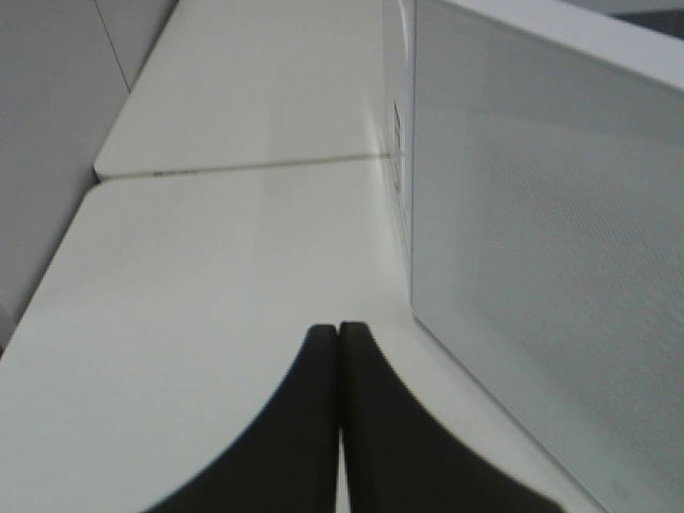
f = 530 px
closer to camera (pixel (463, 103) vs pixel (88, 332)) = pixel (463, 103)
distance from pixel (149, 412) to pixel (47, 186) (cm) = 28.7
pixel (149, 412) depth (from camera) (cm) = 38.5
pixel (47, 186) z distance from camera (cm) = 54.3
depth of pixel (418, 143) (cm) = 31.8
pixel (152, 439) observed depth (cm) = 36.8
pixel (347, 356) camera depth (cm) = 10.0
